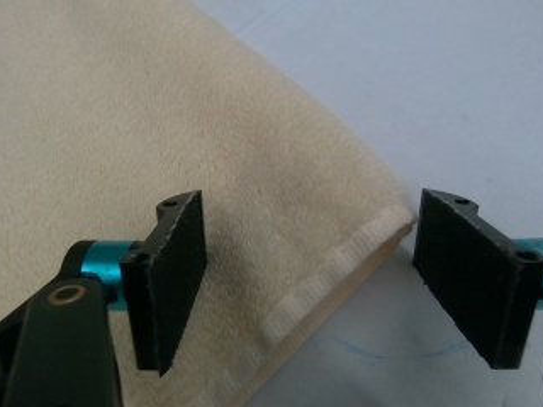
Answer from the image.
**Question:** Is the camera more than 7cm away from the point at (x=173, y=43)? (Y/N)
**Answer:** Y

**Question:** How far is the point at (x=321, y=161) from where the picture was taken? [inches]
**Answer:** I'd say 3.9in.

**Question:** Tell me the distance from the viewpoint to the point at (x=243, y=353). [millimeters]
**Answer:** Maybe 85mm.

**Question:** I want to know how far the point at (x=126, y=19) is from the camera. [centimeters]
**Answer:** Its depth is about 15.4cm.

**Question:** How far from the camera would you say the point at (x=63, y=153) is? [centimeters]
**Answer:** Maybe 12.8cm.

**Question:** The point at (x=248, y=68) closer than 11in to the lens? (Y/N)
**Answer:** Y

